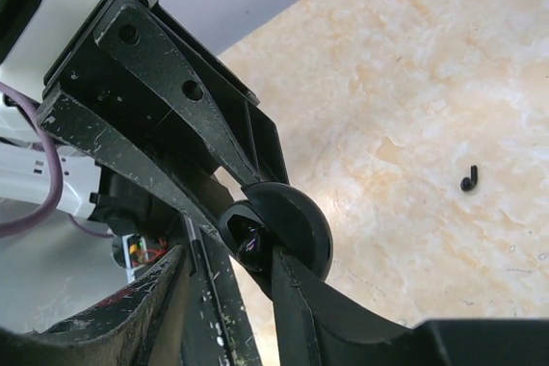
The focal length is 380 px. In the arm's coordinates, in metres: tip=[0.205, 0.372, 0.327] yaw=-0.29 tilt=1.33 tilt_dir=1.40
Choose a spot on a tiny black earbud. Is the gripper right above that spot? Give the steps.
Tiny black earbud: at (468, 183)
Spot straight below the gripper: (234, 255)
Error right in the picture ≈ 0.134 m
Error up in the picture ≈ 0.142 m
Picture right, in the arm's axes = (cos(yaw), sin(yaw)) = (cos(-0.29), sin(-0.29)) = (0.958, -0.286)
Picture up, in the arm's axes = (-sin(yaw), cos(yaw)) = (0.286, 0.958)
Move = error right * picture right + error up * picture up = 0.134 * (0.958, -0.286) + 0.142 * (0.286, 0.958) = (0.169, 0.098) m
New position = tip + move = (0.205, 0.372) + (0.169, 0.098) = (0.374, 0.470) m
Length of the move = sqrt(0.169^2 + 0.098^2) = 0.195 m
Lined up (within 0.02 m)? 0.195 >= 0.02, so no
